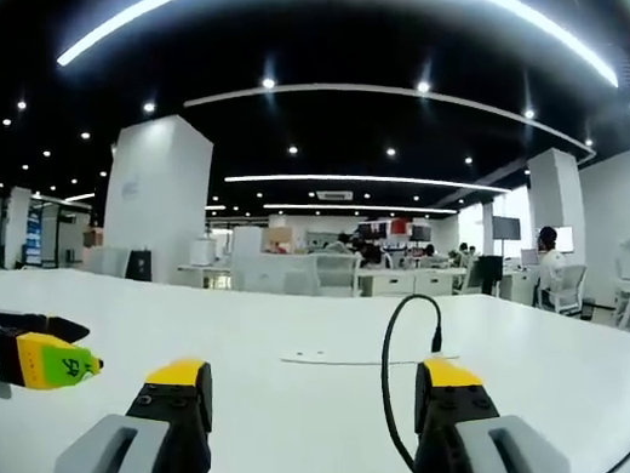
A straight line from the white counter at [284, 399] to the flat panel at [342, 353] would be 6.7 inches long.
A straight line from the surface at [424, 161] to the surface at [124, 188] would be 195.8 inches long.
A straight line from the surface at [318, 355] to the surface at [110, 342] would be 14.7 inches long.
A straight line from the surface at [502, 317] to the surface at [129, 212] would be 128.0 inches long.
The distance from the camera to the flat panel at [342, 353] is 15.9 inches.
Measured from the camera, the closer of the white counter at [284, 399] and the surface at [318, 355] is the white counter at [284, 399].
